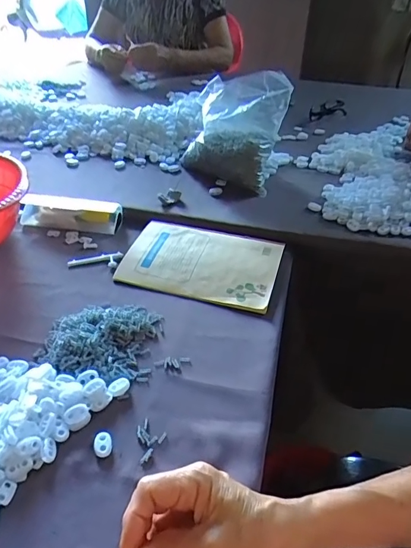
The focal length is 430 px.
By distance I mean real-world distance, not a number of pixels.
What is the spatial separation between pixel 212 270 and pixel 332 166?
396 millimetres

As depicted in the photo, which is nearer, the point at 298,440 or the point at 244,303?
the point at 244,303

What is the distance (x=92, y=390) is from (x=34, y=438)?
66 mm

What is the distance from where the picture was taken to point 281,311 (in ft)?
1.766

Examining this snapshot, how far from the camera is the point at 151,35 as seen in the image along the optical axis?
1650 mm

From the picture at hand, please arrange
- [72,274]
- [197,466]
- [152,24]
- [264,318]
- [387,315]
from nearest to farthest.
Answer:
[197,466]
[264,318]
[72,274]
[387,315]
[152,24]

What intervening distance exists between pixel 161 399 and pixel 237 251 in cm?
25.6

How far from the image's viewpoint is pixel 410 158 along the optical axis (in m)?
0.866

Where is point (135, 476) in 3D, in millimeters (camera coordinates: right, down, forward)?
(-60, 173, 371)

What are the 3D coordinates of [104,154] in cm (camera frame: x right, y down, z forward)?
(-20.4, -24.3, 87.7)

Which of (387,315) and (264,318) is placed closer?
(264,318)

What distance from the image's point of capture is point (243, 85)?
2.622 ft

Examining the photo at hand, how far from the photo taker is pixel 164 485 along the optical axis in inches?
11.68

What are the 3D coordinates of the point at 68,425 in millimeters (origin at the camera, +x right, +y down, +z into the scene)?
(-128, 141, 402)

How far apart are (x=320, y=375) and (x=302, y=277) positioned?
245 millimetres

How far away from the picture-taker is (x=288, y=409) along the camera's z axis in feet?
2.907

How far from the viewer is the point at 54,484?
36.7cm

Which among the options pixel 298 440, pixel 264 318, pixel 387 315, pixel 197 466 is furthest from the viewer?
pixel 298 440

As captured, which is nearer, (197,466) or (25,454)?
(197,466)

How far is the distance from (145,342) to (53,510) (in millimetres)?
191

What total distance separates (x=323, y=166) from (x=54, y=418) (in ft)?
2.181

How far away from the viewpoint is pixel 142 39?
1704mm

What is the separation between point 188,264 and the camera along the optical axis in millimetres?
596
